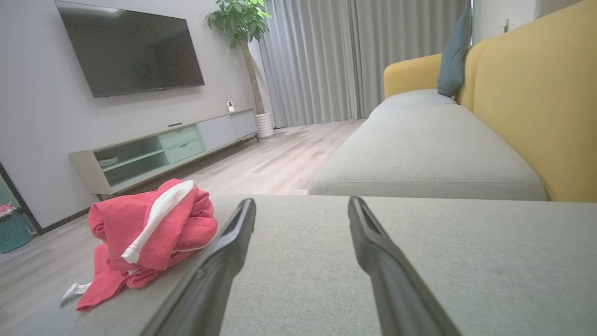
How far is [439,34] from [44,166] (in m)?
4.241

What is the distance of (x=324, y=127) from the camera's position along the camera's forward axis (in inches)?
136.33

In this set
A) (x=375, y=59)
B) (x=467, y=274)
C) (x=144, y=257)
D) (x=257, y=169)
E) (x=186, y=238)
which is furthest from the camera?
(x=375, y=59)

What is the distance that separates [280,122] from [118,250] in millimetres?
4146

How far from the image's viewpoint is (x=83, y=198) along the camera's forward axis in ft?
6.021

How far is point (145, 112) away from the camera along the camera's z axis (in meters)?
2.261

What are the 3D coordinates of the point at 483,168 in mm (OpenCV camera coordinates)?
(418, -40, 510)

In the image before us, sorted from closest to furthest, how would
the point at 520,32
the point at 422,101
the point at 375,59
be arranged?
the point at 520,32 < the point at 422,101 < the point at 375,59

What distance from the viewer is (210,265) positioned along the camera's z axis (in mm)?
72

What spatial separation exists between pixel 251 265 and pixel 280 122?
4152 mm

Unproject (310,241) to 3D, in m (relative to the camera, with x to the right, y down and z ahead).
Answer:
(0.017, 0.078, 0.328)

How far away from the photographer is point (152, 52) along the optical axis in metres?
2.217

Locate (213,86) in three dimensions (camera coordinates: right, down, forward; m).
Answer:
(-1.121, -1.331, 3.026)

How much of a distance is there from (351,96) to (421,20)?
125.0 centimetres

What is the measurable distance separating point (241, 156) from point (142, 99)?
43.78 inches

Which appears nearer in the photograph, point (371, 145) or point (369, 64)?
point (371, 145)

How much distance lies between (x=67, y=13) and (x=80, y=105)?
26.81 inches

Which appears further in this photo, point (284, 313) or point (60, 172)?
point (60, 172)

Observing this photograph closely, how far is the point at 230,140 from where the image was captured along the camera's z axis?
281.1cm

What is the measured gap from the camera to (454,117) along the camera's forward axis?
37.58 inches

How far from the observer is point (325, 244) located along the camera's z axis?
313mm

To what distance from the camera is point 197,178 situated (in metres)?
2.161
